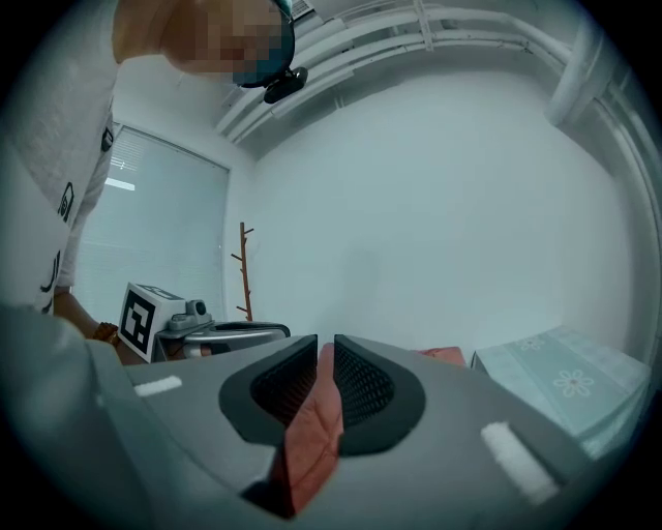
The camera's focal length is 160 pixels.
### Give me the difference in range between the spot at pixel column 392, row 138 and the spot at pixel column 464, row 289, the first being farther.
Options: 0.344 meters | 0.566 meters | 0.209 meters | 0.127 meters
0.209 meters

### Report the depth value at the coat stand at column 244, row 272.
Options: 1.169 meters | 0.763 meters | 1.791 meters | 2.744 meters
1.169 meters

### Estimate how far from the lens the spot at pixel column 193, row 182 is.
Options: 0.457 meters | 0.684 meters | 1.023 meters | 1.531 meters
1.023 meters

### Estimate how far from the lens the spot at pixel column 223, row 221 is.
Options: 2.076 meters | 1.278 meters
1.278 meters

### camera to the spot at pixel column 241, row 181 distance pls
Options: 3.673 meters | 1.449 meters | 0.910 meters | 2.307 meters
1.449 meters

### At what distance from the camera does the spot at pixel column 440, row 262 appear?
Options: 0.369 meters | 2.555 meters | 0.704 meters | 1.341 meters
0.704 meters

### camera to the spot at pixel column 373, row 281 distance pls
Options: 0.861 meters | 0.404 meters
0.861 meters

